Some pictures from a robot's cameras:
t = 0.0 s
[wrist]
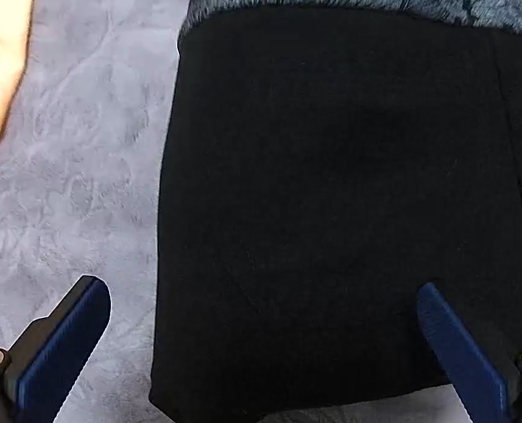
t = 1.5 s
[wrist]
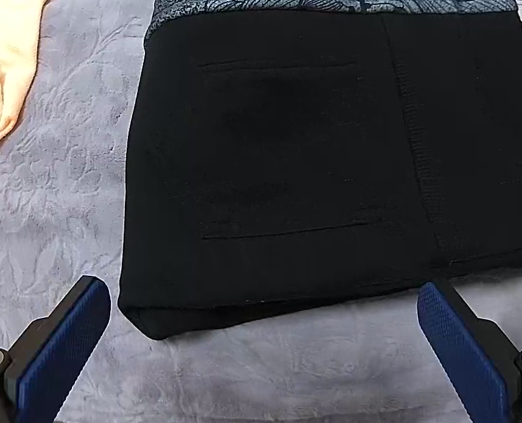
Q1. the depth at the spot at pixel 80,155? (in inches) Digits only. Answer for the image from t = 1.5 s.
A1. 9.8

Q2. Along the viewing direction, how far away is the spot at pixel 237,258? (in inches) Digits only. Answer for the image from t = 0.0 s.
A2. 5.5

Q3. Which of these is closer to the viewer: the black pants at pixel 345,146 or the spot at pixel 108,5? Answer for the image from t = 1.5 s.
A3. black pants at pixel 345,146

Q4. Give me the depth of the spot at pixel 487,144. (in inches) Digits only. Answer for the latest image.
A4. 7.4

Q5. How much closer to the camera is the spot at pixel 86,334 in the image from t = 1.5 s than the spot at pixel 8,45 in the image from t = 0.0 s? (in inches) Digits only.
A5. 3.8

